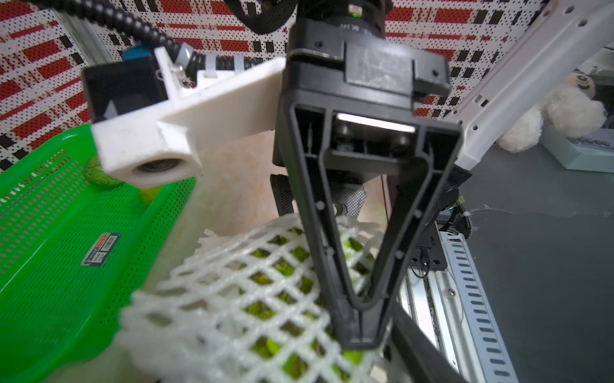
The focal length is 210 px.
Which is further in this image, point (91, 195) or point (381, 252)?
point (91, 195)

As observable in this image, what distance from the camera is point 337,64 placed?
3.03 inches

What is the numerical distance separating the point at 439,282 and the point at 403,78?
0.348 meters

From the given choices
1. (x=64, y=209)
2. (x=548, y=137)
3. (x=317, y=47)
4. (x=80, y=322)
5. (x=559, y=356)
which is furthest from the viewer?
(x=548, y=137)

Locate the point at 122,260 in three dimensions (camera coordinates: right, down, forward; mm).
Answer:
(-219, 78, 252)

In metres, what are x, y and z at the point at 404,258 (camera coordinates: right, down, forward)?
(0.036, 0.025, 0.084)

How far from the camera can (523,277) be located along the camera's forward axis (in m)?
0.341

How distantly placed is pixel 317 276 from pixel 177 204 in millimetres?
388

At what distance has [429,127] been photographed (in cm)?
8.1

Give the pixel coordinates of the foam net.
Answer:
(216, 298)

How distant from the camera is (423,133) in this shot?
0.081 m

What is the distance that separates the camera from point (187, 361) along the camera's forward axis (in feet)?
0.190

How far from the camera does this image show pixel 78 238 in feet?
1.207

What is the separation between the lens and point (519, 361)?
0.901ft

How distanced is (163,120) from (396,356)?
0.124 meters

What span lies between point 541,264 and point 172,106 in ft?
1.751

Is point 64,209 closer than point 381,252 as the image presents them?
No

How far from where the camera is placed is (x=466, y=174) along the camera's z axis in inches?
10.94
